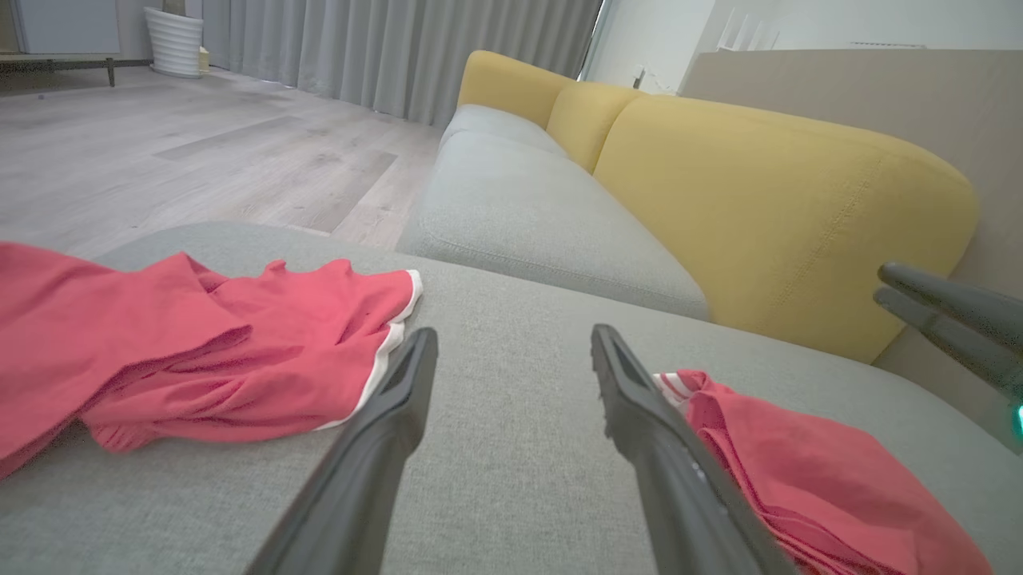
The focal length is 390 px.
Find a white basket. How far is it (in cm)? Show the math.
Pixel: (176, 30)
Edges: (151, 41), (200, 44)
Size in pixels = √((200 - 151)² + (44 - 41)²) = 49 px
Real size ≈ 28.4 cm
Distance = focal length · real size / size in pixels = 390 · 28.4 / 49 = 226.0 cm
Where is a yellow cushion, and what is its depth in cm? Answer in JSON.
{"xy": [783, 200], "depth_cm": 65.9}
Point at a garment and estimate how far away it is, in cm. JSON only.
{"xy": [794, 456], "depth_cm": 24.7}
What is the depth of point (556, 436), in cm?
25.2
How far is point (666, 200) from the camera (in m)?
1.014
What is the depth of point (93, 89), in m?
1.762
